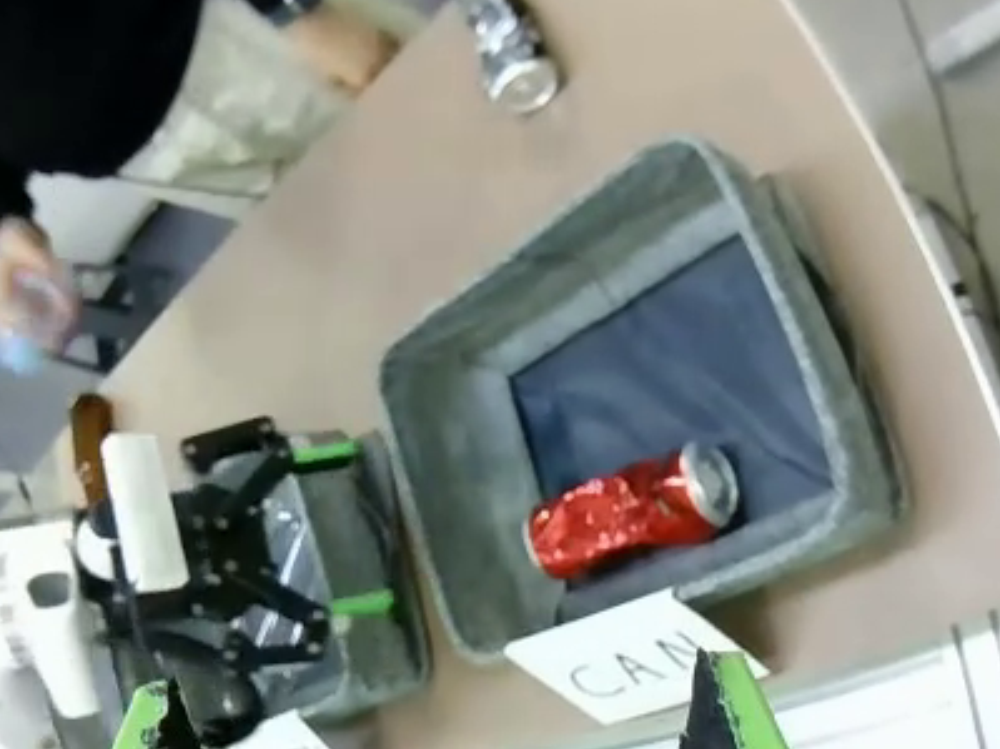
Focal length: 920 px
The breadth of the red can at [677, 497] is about 4.7 cm.
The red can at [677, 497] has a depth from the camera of 49.3 cm.
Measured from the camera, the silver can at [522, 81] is 61.5 cm away.
